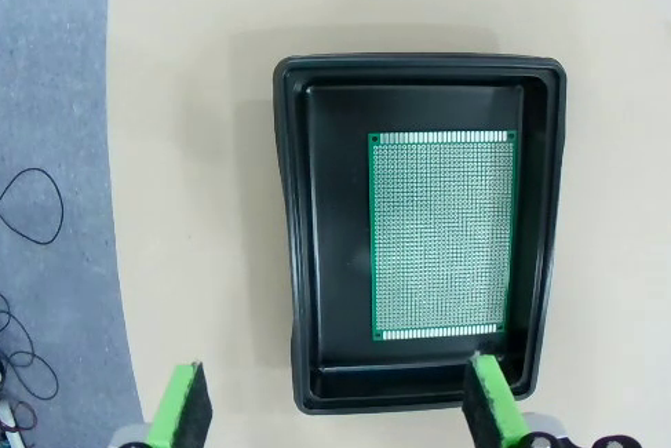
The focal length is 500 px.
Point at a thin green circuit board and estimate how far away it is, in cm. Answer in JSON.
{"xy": [444, 184], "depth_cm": 25.6}
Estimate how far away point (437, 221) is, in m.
0.262
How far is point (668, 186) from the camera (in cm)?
26.2
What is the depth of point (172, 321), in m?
0.278
